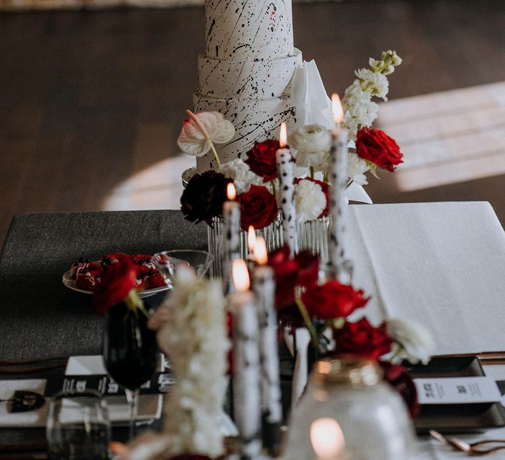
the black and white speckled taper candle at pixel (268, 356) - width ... 2 centimeters
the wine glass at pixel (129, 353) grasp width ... 7 centimeters
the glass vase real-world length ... 21 centimeters
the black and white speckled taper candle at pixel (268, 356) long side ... 21 centimeters
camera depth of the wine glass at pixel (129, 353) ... 166 centimeters
